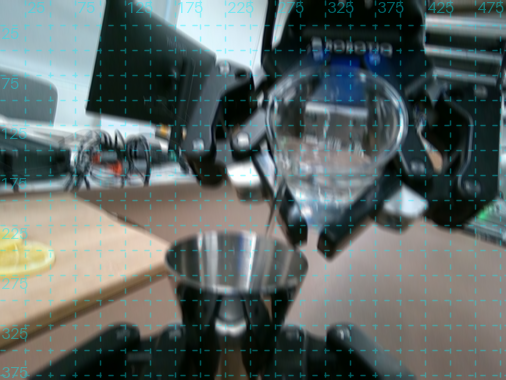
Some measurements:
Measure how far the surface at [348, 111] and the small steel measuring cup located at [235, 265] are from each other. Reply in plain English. The distance of the surface at [348, 111] from the small steel measuring cup located at [235, 265] is about 9.1 cm.
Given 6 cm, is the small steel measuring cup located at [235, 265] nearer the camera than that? no
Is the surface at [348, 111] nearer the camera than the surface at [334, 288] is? yes
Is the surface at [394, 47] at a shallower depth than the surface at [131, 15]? yes
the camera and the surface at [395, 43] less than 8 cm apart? no
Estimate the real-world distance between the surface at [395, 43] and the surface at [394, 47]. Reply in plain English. A string stretched from the surface at [395, 43] to the surface at [394, 47] would measure 0.3 cm.
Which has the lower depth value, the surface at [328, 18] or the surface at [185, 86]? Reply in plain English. Of the surface at [185, 86] and the surface at [328, 18], the one nearer the lens is the surface at [328, 18].
